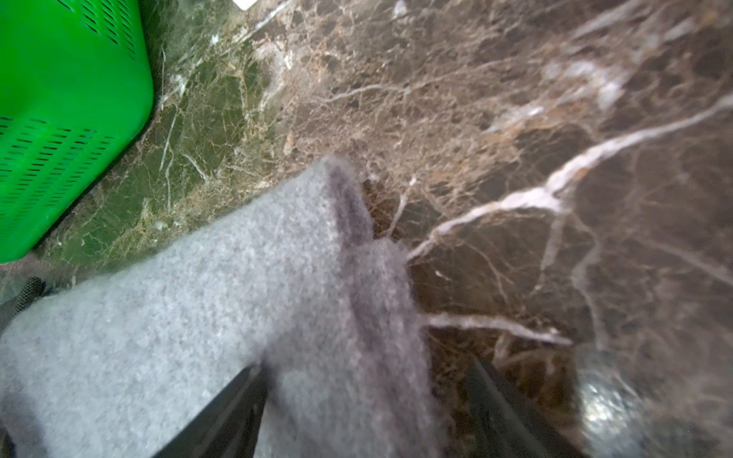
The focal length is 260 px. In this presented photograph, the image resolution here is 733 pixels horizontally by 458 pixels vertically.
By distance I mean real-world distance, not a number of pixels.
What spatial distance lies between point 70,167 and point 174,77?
107mm

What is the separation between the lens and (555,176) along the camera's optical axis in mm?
93

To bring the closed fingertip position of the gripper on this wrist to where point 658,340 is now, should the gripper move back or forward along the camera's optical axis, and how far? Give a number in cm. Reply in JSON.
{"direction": "back", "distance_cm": 1.7}

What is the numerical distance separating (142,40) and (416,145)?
24.8 centimetres

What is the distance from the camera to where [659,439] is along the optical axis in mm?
77

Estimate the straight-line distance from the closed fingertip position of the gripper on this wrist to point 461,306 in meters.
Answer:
0.045

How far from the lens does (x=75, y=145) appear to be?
187 millimetres

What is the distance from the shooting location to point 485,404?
0.082m

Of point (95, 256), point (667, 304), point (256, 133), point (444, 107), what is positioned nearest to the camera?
point (667, 304)

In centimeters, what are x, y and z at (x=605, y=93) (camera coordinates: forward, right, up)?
(8.8, 8.3, 4.4)

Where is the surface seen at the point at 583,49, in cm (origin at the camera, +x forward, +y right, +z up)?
(9.2, 7.9, 6.0)

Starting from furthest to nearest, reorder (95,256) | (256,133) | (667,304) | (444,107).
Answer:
(95,256) > (256,133) > (444,107) > (667,304)

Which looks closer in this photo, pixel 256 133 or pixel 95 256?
pixel 256 133

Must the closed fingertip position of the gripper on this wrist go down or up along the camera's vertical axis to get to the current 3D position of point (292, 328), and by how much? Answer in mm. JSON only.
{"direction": "up", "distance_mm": 20}

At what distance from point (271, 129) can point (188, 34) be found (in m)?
0.124

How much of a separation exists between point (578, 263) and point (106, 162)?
0.326 meters

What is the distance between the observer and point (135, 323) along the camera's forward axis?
0.121 metres

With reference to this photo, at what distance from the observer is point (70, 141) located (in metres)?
0.182

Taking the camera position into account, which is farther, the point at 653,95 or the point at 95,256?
the point at 95,256

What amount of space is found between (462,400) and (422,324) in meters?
0.029

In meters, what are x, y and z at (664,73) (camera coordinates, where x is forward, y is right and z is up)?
(0.082, 0.097, 0.047)

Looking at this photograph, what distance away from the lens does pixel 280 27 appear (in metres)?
0.156

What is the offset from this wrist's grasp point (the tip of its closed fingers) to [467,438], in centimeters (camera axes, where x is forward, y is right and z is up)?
(0.3, 3.9, -2.4)

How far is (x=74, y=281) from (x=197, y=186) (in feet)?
0.643

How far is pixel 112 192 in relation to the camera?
0.230m

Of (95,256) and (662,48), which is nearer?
(662,48)

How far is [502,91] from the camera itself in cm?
10.2
